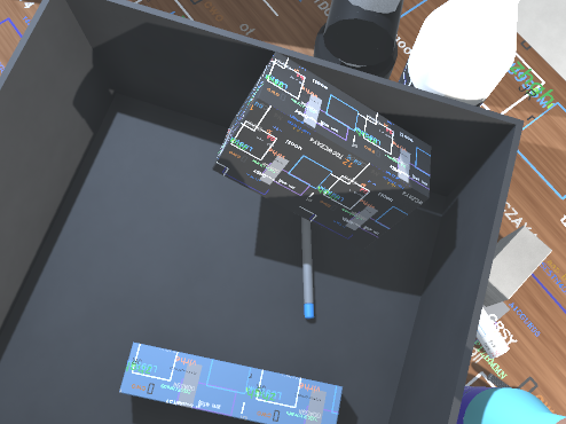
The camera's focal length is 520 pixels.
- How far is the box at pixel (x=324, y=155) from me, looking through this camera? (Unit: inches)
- Around 16.1 inches.
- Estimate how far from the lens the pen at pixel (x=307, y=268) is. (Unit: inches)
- Roughly 20.8 inches from the viewpoint.
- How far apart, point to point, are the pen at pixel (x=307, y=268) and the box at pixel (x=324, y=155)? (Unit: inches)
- About 6.2 inches apart.
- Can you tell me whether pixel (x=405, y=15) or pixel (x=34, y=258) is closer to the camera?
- That would be pixel (x=34, y=258).
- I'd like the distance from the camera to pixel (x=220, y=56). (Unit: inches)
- Roughly 17.9 inches.
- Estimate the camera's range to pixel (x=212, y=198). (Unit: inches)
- Pixel (x=212, y=198) sits about 22.0 inches away.
